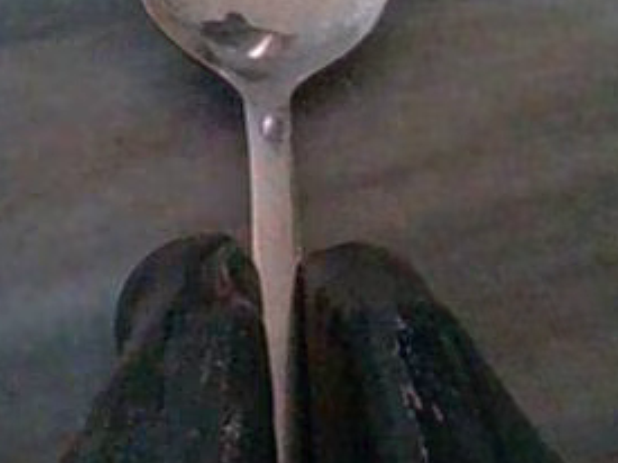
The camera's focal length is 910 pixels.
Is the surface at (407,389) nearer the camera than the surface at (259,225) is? Yep.
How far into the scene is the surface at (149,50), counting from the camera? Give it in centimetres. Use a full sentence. Measured from the camera, the surface at (149,50) is 12.8 cm away.
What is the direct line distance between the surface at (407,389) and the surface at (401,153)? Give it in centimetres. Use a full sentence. The distance from the surface at (407,389) to the surface at (401,153) is 5.0 cm.
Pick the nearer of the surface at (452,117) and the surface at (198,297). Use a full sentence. Weighing the surface at (452,117) against the surface at (198,297) for camera distance, the nearer is the surface at (198,297).
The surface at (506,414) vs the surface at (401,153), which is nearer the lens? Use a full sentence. Looking at the surface at (506,414) and the surface at (401,153), the camera sits closer to the surface at (506,414).
